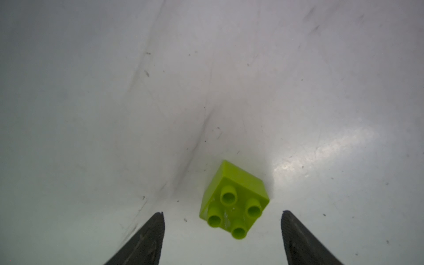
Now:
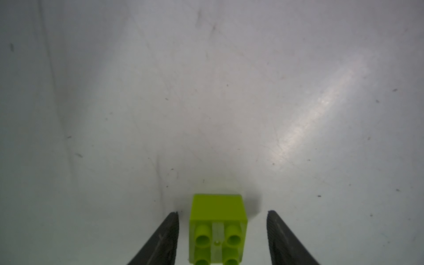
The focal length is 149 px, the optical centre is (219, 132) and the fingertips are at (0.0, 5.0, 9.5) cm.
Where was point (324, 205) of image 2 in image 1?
[324, 225]
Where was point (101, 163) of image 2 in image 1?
[160, 91]
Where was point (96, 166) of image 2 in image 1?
[155, 91]
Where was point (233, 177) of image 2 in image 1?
[264, 162]
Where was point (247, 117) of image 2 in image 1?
[303, 115]
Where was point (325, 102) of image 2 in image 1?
[368, 135]
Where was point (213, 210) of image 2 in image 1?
[242, 179]
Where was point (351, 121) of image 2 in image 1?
[380, 162]
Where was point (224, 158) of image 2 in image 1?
[266, 141]
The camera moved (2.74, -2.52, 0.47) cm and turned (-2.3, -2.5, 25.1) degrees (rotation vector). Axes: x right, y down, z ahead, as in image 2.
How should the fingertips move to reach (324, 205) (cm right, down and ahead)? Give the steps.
Same point in image 1: (324, 225)
Lens distortion: small
Corrected for the turn = (324, 225) rotated by (2.3, 2.5, -25.1) degrees = (361, 165)
Disparity in y = 165 - 205 = -40 px
Pixels from centre = 165 - 132 = 33 px
Depth = (focal length · move down - pixels from centre · move ahead) / disparity = (149 · (-2.52) - 33 · 0.47) / (-40) = (-375.48 - 15.51) / (-40) = -390.99 / (-40) = 9.8 cm
Right of the camera ≈ 6.8 cm
Down from the camera ≈ 4.5 cm
Offset = (right, down, depth) - fingertips = (6.8, 4.5, 9.8) - (0.0, 5.0, 9.5) = (6.8, -0.5, 0.3) cm
Would closing now pinch that exact spot? no
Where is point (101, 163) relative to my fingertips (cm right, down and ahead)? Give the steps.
Same point in image 1: (160, 91)
Lens distortion: small
Corrected for the turn = (160, 91) rotated by (2.3, 2.5, -25.1) degrees = (154, 113)
Disparity in x = 154 - 101 = 53 px
Pixels from centre = 154 - 219 = -65 px
Depth = (focal length · move right - pixels from centre · move ahead) / disparity = (149 · 2.74 - (-65) · 0.47) / 53 = (408.26 - (-30.55)) / 53 = 438.81 / 53 = 8.3 cm
Right of the camera = (x - centre x) · depth / focal length = (101 - 219) · 8.3 / 149 = -6.6 cm
Down from the camera = (y - centre y) · depth / focal length = (163 - 132) · 8.3 / 149 = 1.7 cm
Offset = (right, down, depth) - fingertips = (-6.6, 1.7, 8.3) - (0.0, 5.0, 9.5) = (-6.6, -3.3, -1.2) cm
Would closing now pinch that exact spot? no
